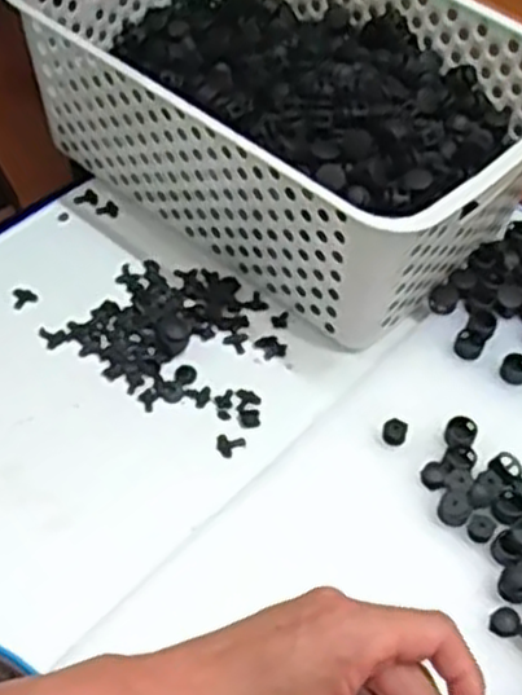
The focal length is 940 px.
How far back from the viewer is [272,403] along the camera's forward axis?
532 mm

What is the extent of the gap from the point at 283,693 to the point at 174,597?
4.19 inches

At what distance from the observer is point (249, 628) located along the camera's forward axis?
37.8 cm

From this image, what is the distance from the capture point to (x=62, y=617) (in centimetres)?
43.5

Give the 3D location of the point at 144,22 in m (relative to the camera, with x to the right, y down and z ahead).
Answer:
(-0.080, -0.222, 0.679)

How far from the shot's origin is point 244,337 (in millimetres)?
564

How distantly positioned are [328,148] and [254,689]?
1.034 ft

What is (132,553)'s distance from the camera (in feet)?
1.517

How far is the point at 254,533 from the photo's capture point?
0.469 meters

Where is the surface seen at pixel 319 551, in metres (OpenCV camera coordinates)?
(0.029, 0.102, 0.465)

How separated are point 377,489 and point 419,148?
0.678 ft

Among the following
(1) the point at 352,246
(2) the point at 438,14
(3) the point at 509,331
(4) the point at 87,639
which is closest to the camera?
(4) the point at 87,639

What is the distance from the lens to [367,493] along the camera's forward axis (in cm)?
48.8

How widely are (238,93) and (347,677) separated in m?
0.378

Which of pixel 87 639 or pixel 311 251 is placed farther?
pixel 311 251

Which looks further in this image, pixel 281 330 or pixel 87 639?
pixel 281 330

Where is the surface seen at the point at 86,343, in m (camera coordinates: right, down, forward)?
(-0.101, -0.002, 0.550)

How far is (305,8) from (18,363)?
1.088 feet

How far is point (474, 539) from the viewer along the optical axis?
471 millimetres

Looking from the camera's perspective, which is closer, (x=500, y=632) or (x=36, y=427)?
(x=500, y=632)

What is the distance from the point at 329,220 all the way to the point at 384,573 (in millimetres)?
182

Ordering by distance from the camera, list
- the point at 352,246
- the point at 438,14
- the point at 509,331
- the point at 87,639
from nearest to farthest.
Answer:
the point at 87,639, the point at 352,246, the point at 509,331, the point at 438,14

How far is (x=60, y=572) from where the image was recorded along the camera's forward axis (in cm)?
45.3
